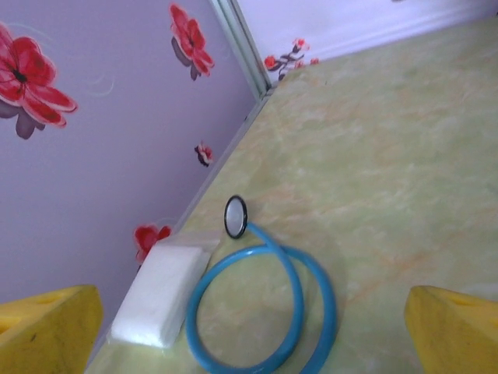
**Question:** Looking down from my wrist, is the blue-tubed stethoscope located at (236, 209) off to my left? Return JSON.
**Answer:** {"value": true}

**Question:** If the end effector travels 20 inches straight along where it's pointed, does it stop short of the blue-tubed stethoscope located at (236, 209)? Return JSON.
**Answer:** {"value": false}

